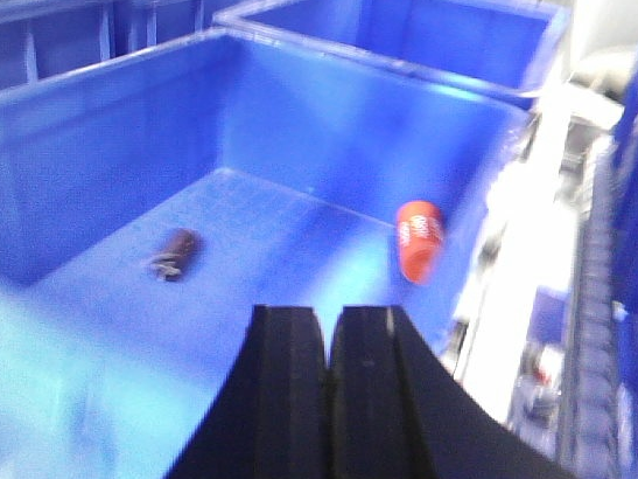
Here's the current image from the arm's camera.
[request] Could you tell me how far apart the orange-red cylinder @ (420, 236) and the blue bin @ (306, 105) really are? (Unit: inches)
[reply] 7.1
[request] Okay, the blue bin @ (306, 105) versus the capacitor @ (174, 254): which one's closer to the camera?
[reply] capacitor
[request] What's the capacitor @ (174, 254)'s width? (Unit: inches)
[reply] 1.0
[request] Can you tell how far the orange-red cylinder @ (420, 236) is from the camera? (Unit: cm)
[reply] 52.3
